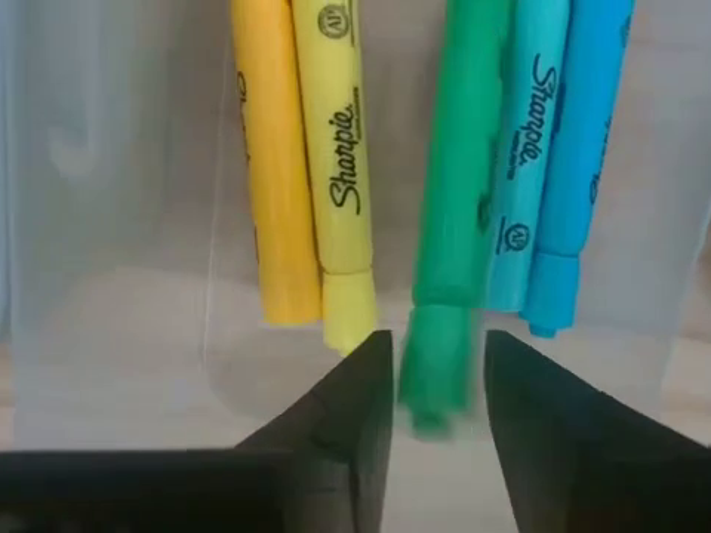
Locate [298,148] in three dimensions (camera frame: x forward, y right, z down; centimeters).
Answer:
(13.7, -1.6, -3.3)

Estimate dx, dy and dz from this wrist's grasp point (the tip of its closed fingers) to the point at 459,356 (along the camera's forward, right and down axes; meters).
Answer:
(0.005, 0.005, 0.002)

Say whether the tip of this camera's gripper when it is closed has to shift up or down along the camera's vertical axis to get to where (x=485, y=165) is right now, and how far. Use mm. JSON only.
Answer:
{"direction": "up", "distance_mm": 44}

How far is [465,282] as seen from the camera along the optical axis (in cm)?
11.5

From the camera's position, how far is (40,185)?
0.158 meters

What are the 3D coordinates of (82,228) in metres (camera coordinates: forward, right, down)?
(0.162, -0.088, -0.012)

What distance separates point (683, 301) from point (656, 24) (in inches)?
3.75

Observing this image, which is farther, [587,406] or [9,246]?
[9,246]

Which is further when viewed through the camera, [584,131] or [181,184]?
[181,184]

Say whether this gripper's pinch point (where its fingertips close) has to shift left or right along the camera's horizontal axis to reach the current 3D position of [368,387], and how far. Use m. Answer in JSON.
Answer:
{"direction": "left", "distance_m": 0.018}

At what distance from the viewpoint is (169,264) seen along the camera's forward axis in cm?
16.7

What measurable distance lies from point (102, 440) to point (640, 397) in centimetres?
20.2

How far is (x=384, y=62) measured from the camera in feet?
0.487

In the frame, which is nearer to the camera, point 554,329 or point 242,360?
point 554,329

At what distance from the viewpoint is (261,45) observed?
0.131 meters

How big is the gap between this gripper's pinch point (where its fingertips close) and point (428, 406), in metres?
0.014

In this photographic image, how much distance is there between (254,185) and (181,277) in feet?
0.161

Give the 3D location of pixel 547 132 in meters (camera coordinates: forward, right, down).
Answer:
(0.134, 0.055, -0.038)

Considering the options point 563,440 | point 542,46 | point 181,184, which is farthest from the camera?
point 181,184

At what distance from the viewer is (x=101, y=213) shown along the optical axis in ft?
0.528

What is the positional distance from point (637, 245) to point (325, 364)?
11.8 cm

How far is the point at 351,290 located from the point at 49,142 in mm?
103

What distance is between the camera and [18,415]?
0.591 ft

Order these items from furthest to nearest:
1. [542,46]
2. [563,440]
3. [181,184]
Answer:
1. [181,184]
2. [542,46]
3. [563,440]

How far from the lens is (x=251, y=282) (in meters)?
0.166

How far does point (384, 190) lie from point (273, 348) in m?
0.067

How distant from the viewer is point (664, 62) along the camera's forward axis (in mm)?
147
